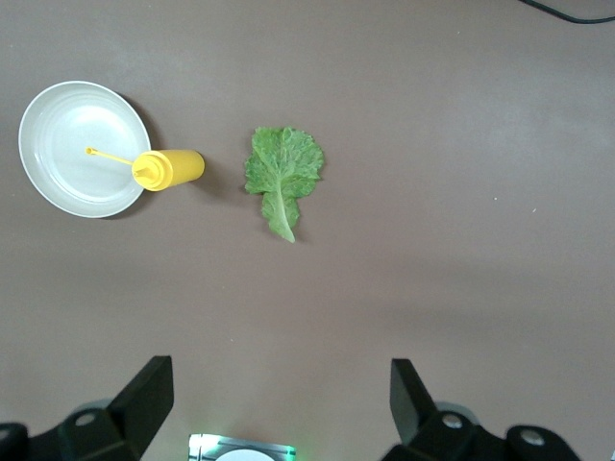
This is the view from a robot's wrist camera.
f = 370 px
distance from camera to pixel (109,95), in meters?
0.540
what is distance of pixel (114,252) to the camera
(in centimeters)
60.8
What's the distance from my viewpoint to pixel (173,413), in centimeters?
66.9
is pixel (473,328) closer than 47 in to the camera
yes
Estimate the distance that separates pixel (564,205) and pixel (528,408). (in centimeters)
36.4
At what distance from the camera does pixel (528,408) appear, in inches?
25.7
